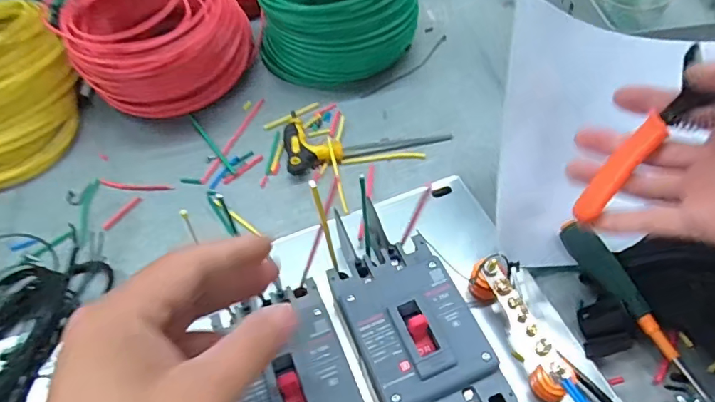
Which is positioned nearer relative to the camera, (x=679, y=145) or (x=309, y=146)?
(x=679, y=145)

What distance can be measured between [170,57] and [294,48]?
0.444 feet

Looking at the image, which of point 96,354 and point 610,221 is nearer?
point 96,354

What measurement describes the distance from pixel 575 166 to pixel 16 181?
1.793 ft

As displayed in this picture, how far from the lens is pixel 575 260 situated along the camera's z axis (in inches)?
15.40

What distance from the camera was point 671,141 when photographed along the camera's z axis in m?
0.324

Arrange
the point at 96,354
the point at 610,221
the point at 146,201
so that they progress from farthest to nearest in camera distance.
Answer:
1. the point at 146,201
2. the point at 610,221
3. the point at 96,354

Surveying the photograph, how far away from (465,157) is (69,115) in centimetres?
44.8

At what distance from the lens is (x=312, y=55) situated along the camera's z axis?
0.549 meters

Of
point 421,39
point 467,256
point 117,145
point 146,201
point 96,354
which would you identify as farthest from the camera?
point 421,39

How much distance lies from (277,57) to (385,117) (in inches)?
5.94

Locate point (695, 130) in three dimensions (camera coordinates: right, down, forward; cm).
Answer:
(21.9, -4.5, 31.2)

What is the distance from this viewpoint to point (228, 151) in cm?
51.7

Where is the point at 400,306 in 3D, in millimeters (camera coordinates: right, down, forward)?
(28, 68, 309)

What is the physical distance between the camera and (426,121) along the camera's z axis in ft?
1.735

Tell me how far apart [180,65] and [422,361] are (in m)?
0.379

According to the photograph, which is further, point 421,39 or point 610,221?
point 421,39

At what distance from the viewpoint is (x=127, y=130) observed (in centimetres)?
54.2

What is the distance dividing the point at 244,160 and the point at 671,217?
15.03 inches

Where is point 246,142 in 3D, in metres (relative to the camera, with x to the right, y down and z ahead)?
(-0.120, -0.063, 0.523)

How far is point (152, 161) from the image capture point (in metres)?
0.516

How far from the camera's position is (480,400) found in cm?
28.7

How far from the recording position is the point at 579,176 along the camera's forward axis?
342 millimetres
